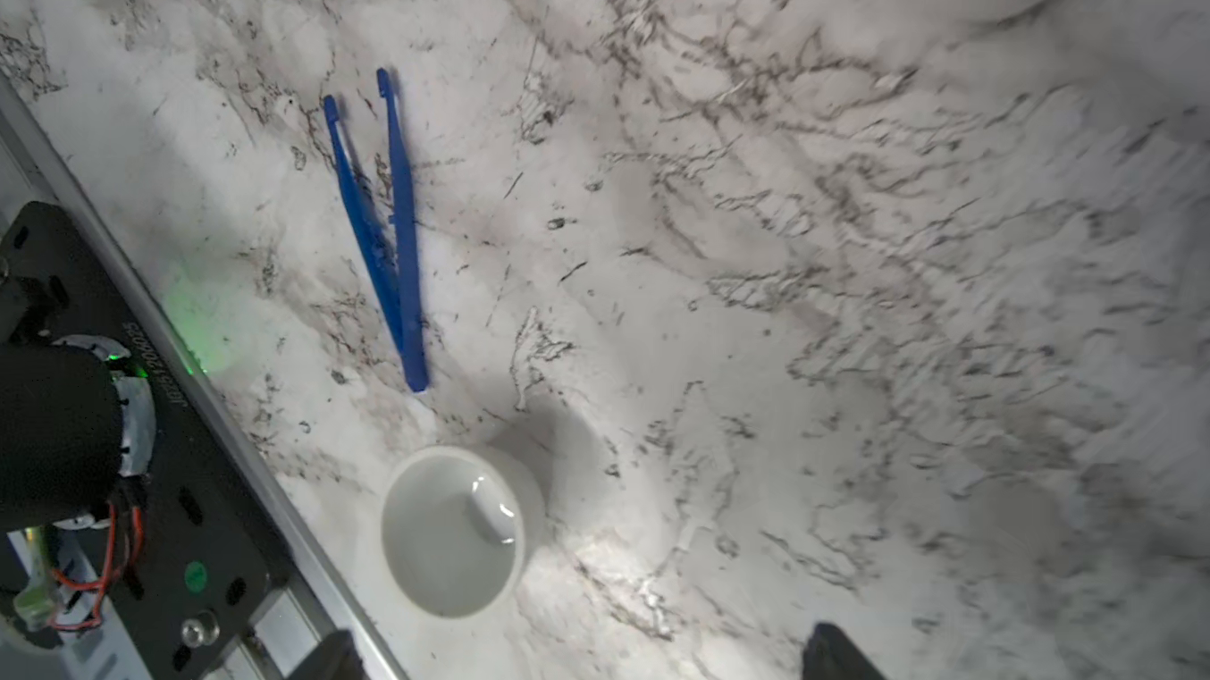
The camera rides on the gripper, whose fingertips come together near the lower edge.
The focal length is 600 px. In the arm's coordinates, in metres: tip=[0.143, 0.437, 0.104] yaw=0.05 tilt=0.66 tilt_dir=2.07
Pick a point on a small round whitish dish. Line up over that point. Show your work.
Small round whitish dish: at (453, 530)
Spot straight below the gripper: (663, 543)
Error right in the image ≈ -0.062 m
Error up in the image ≈ 0.003 m
Image right, in the arm's axes = (cos(yaw), sin(yaw)) = (cos(0.05), sin(0.05)) = (0.999, 0.050)
Image up, in the arm's axes = (-sin(yaw), cos(yaw)) = (-0.050, 0.999)
Move = error right × image right + error up × image up = -0.062 × (0.999, 0.050) + 0.003 × (-0.050, 0.999) = (-0.062, 0.000) m
Goal = tip + move = (0.143, 0.437) + (-0.062, 0.000) = (0.081, 0.437) m
Length of the move = √((-0.062)² + 0.000²) = 0.062 m
Lined up to begin with (within 0.02 m)? 0.062 ≥ 0.02, so no
